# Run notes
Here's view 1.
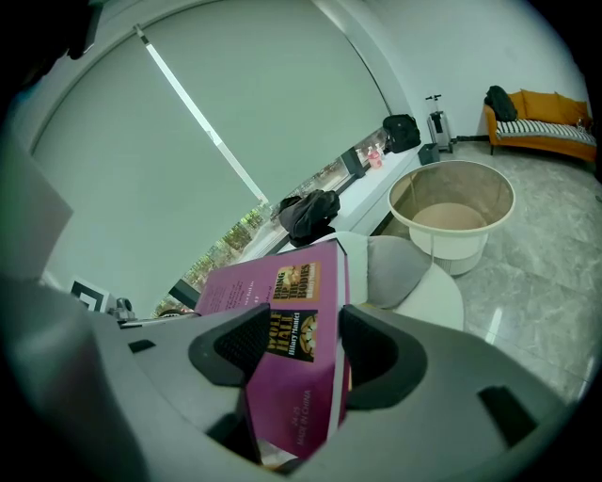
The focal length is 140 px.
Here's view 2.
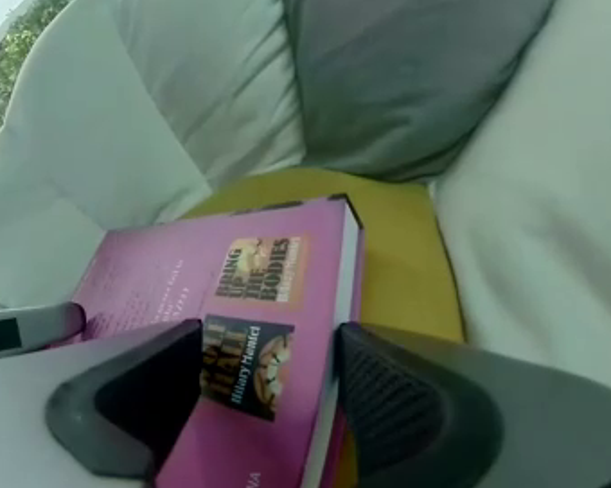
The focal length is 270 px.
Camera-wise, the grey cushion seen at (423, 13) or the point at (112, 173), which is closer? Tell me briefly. Looks like the grey cushion seen at (423, 13).
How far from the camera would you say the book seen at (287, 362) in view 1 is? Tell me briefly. 3.1 inches.
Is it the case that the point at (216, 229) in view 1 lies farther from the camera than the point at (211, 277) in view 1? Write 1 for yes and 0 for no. 1
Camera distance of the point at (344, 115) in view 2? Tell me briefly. 7.3 inches from the camera.
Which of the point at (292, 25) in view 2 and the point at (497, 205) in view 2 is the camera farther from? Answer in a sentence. The point at (292, 25) in view 2, it's more distant.
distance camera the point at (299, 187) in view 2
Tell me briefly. 8.8 inches, roughly.
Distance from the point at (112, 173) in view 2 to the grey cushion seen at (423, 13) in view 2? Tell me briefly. Straight line: 12.9 inches.
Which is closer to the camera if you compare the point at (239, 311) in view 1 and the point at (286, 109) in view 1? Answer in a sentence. Pretty sure it's the point at (239, 311) in view 1.
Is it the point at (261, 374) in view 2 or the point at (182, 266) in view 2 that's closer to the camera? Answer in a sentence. Pretty sure it's the point at (261, 374) in view 2.
